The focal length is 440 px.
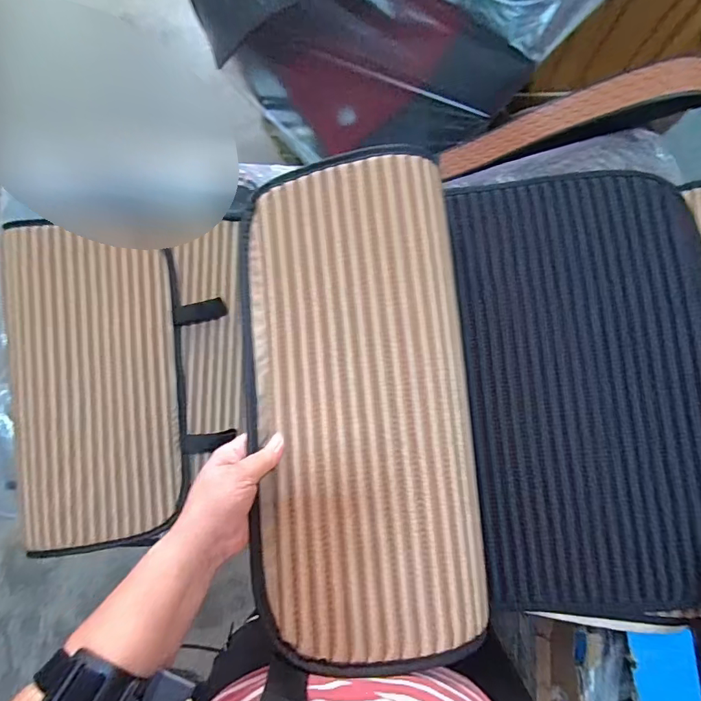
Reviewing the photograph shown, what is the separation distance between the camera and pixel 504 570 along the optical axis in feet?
1.491

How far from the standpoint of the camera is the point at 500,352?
480mm

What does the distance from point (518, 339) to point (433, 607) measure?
276 millimetres

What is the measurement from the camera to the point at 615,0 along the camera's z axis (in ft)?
2.661

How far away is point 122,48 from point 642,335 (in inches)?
63.56

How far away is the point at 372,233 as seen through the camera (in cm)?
42.1

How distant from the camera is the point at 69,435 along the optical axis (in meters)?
0.591

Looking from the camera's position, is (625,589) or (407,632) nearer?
(407,632)

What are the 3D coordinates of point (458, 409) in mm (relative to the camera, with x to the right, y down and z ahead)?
(99, 54, 405)

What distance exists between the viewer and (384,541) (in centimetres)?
37.4

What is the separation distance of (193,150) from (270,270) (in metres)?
1.234

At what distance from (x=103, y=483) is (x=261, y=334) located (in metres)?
0.356

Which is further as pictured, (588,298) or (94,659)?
(588,298)

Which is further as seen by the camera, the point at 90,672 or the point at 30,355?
the point at 30,355

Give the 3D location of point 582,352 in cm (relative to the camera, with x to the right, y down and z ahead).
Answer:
(24.6, 0.2, 46.8)

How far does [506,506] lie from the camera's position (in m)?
0.460

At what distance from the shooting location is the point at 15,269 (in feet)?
1.948

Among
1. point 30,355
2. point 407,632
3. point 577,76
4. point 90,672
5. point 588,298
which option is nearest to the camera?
point 90,672

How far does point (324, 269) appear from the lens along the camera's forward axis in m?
0.429

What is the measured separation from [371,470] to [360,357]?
10.1cm

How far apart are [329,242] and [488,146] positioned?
386 mm

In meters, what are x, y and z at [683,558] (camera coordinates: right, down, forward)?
(0.325, 0.204, 0.432)

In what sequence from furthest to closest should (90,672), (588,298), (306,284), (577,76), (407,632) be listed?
(577,76)
(588,298)
(306,284)
(407,632)
(90,672)
